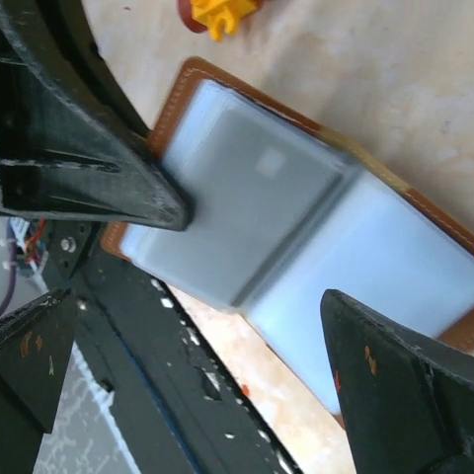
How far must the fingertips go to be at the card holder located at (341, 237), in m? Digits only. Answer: 0.064
